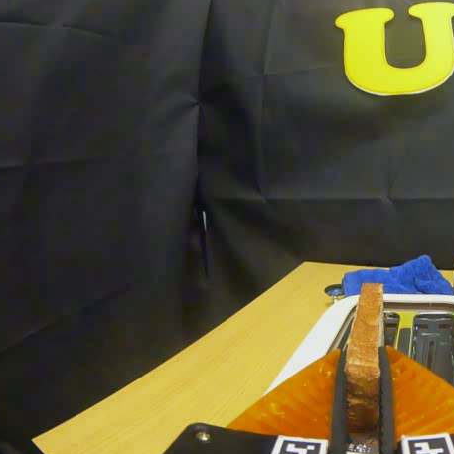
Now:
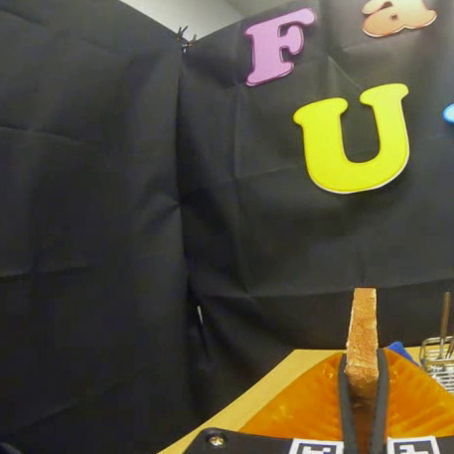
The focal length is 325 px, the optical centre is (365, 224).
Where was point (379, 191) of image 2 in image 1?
[420, 98]
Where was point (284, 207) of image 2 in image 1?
[313, 104]
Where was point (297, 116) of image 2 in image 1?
[339, 21]
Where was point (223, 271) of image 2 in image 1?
[236, 175]
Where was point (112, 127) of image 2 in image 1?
[139, 24]
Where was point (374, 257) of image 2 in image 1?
[405, 165]
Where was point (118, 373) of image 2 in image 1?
[106, 283]
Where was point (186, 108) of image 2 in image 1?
[218, 12]
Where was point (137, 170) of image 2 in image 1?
[159, 66]
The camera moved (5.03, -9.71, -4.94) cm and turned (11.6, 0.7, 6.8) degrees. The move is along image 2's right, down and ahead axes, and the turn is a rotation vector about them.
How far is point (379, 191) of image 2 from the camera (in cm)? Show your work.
In image 1: (420, 98)
Lens distortion: too large to triangulate
Depth: about 76.7 cm
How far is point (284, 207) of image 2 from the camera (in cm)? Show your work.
In image 1: (313, 104)
Lens distortion: too large to triangulate
Depth: about 81.8 cm
